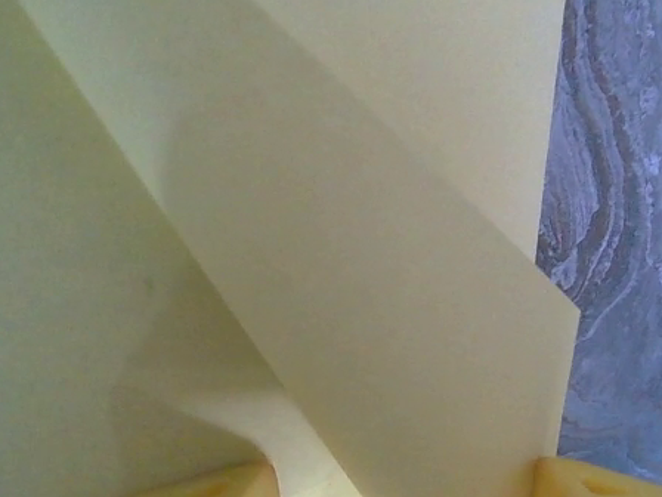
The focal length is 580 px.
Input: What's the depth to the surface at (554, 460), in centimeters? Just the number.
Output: 8.2
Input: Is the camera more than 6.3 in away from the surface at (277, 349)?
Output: No.
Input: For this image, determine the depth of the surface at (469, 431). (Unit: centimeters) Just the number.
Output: 8.8
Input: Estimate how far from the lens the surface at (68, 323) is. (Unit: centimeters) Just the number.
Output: 6.8
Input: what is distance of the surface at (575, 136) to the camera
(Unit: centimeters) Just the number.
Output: 10.5
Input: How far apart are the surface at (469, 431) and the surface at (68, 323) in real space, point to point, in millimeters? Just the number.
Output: 58
